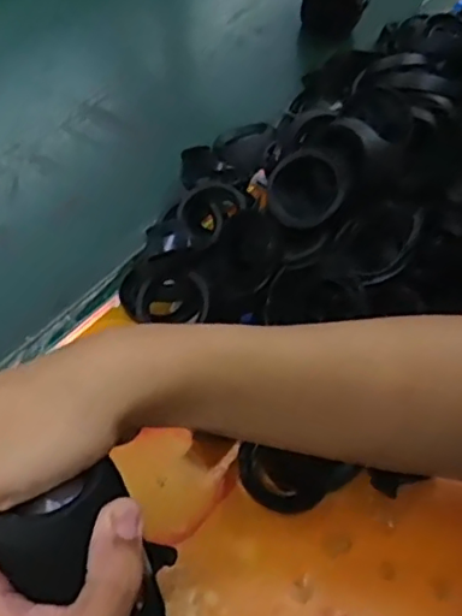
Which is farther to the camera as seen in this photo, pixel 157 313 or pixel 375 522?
pixel 157 313

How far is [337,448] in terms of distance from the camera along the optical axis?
37.2 cm

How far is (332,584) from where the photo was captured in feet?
1.470

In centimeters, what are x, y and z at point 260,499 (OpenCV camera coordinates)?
(1.8, 12.2, 46.8)

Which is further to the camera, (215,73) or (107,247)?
(215,73)

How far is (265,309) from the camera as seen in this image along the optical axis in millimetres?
497

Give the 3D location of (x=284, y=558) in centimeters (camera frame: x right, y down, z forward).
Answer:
(3.2, 15.5, 45.5)

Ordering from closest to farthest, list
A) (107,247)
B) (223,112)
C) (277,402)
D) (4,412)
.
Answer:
(4,412) < (277,402) < (107,247) < (223,112)

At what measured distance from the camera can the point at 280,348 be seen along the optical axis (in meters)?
0.356

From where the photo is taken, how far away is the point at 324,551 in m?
0.459

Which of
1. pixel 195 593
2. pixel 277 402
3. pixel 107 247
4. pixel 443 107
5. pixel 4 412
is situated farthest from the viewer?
pixel 107 247

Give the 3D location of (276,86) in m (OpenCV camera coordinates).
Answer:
(0.049, -0.250, 0.822)

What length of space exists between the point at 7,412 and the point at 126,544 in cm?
7.5

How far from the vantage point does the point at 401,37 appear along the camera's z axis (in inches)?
27.21

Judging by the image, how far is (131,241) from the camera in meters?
0.596

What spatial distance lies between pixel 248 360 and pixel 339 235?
198 millimetres

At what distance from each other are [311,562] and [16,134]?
48.1 cm

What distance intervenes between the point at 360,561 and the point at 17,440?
10.01 inches

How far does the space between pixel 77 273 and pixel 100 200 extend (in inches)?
3.04

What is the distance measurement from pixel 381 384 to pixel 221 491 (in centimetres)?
16.7

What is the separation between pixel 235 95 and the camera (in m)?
0.806

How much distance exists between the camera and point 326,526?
467 millimetres
